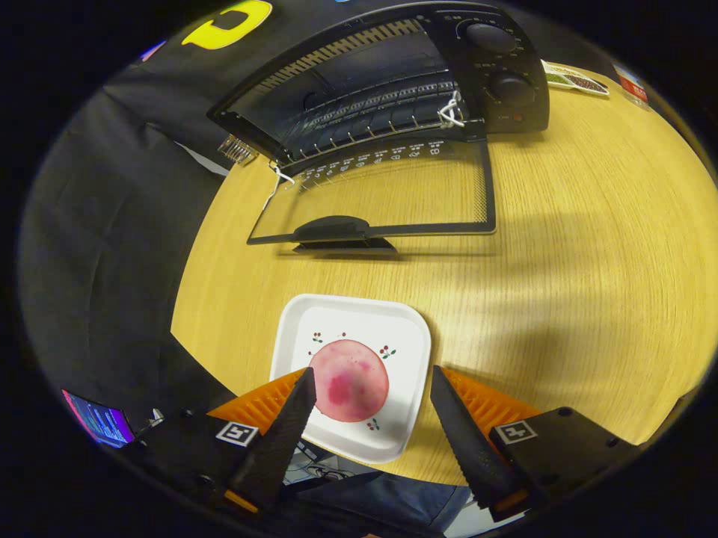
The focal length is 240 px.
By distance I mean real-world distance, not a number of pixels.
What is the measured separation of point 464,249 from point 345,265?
114 millimetres

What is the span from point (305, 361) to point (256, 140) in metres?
0.30

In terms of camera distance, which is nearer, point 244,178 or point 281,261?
point 281,261

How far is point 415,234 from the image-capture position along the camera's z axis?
0.500ft

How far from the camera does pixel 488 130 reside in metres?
0.18

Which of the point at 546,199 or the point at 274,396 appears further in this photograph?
the point at 546,199

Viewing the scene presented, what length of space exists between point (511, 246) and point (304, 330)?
20.7 centimetres

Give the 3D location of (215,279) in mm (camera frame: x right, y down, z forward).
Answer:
(-270, 18, 402)

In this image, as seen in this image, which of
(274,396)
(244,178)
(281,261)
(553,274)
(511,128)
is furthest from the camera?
(244,178)

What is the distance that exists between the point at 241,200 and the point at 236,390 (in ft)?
1.35

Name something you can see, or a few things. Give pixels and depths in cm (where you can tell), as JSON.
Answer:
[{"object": "white plate", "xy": [408, 351], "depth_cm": 17.2}, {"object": "table", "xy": [588, 284], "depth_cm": 11.8}, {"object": "glass door", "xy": [378, 194]}, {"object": "toaster oven", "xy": [491, 67]}]

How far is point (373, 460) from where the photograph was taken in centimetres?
13.4

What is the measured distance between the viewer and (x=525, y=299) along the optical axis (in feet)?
0.47

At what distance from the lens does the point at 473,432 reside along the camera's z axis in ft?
0.22

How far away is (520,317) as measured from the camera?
14.1 centimetres

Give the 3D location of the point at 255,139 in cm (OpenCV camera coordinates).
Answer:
(-13.4, -18.8, 24.9)

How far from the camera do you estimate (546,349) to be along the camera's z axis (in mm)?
122

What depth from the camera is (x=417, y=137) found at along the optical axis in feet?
0.63
